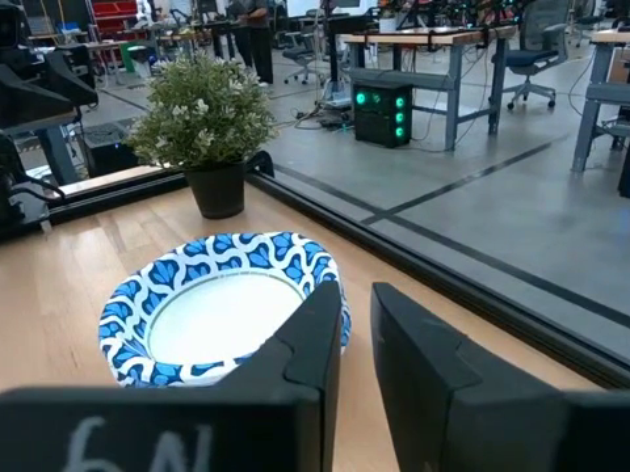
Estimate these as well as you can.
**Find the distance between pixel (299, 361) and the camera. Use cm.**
6.6 cm

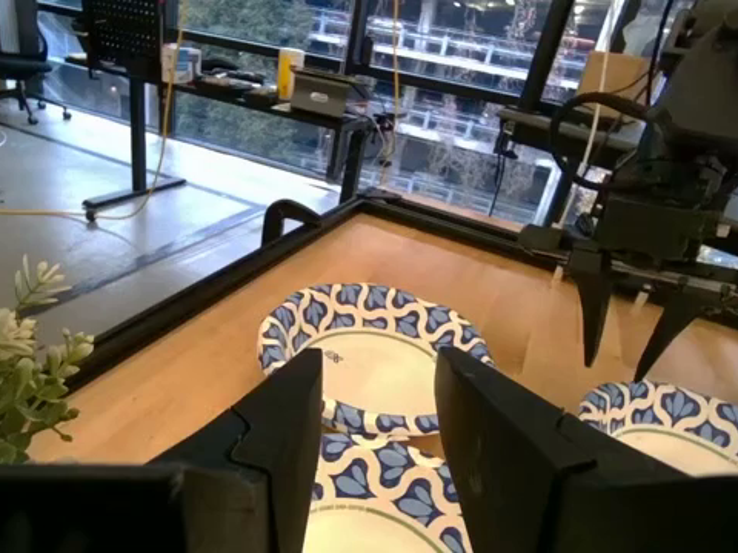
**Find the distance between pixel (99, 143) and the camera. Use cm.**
352.8 cm

